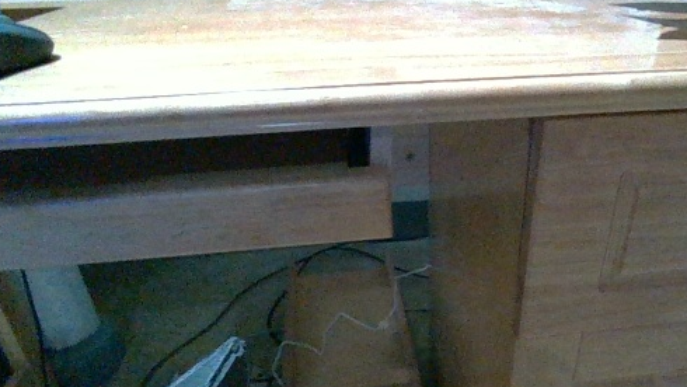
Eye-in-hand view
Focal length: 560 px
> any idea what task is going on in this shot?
No task is evident, the view just shows a piece of furniture and the floor area under it.
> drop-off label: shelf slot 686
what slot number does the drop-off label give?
The label gives slot 686.
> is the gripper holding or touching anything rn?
No gripper can be clearly made out, and nothing is visibly being held.
> How far should I advance the hand so its fingertips are level with the spot @ column 6, row 42?
about 295 mm
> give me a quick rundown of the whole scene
A light wooden desk fills most of the view, with a pull-out shelf or drawer under the top on the left and a cabinet section on the right. Dark and white cables run through the shadowy space underneath, near a wooden panel. A dark rounded object sits at the left edge of the desktop.
> Relative to my gripper, is the spot @ column 6, row 42 on the left or the right?
left
